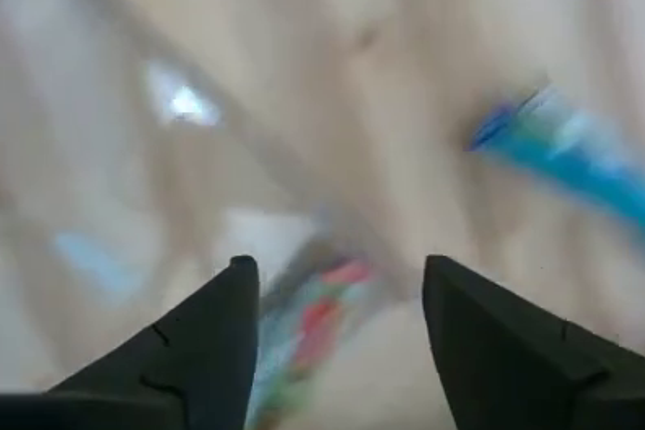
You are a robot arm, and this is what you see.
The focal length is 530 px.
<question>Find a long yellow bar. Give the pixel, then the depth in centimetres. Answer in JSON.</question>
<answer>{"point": null, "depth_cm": null}</answer>
